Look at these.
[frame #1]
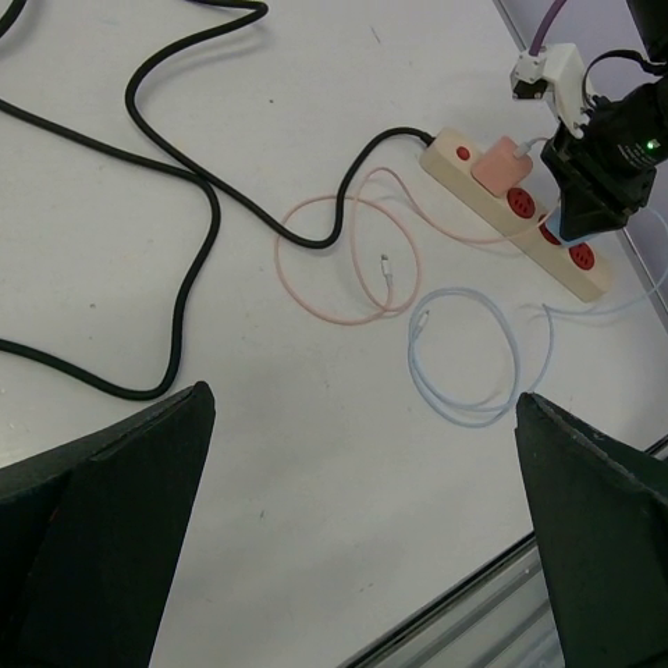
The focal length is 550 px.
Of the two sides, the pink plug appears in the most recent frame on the right.
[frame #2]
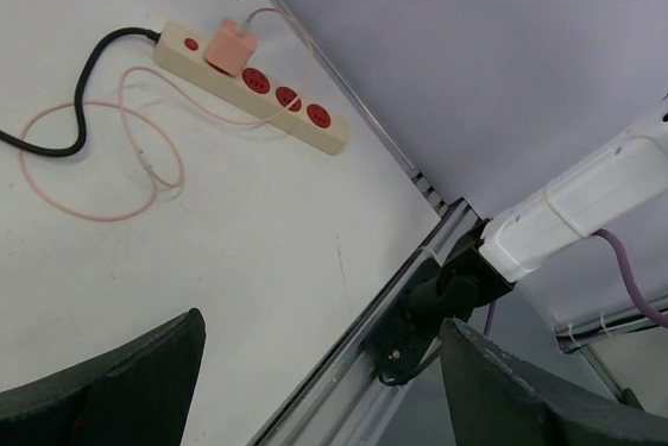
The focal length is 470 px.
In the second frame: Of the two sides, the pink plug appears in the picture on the left.
